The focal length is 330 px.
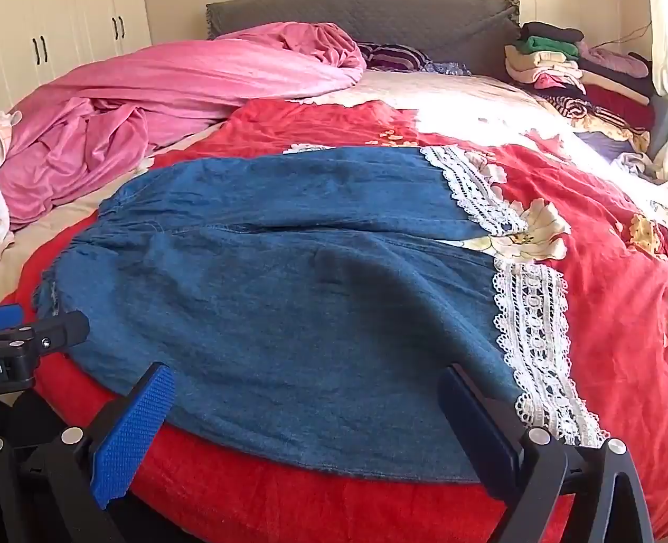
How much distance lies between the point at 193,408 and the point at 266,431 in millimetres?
49

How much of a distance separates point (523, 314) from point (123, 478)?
0.252 meters

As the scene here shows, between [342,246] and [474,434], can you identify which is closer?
[474,434]

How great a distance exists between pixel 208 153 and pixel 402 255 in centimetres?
35.0

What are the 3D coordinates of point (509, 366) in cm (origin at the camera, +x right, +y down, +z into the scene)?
(10.6, 5.5, 16.8)

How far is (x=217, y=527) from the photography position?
0.137 metres

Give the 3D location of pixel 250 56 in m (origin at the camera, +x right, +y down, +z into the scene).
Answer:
(-0.209, -0.573, 0.702)

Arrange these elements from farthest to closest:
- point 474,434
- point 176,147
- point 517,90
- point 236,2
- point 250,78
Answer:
point 236,2
point 517,90
point 250,78
point 176,147
point 474,434

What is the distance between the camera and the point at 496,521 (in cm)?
12.6

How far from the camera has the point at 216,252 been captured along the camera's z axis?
0.271 meters

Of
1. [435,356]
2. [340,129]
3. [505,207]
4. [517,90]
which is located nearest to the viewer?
[435,356]

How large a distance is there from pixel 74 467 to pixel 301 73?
102.0cm

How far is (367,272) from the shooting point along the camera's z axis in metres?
0.226

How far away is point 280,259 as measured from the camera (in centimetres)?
25.0

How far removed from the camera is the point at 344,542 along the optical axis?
0.428 ft

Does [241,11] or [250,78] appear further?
[241,11]

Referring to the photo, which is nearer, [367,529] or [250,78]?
[367,529]

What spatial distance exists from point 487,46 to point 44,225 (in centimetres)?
228.0

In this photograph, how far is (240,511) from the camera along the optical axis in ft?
0.464

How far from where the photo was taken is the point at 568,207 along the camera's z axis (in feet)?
1.094

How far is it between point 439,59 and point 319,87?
1.246 meters

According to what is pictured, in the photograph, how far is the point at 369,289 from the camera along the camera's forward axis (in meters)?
0.223

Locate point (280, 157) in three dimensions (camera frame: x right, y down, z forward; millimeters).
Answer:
(-68, -150, 404)
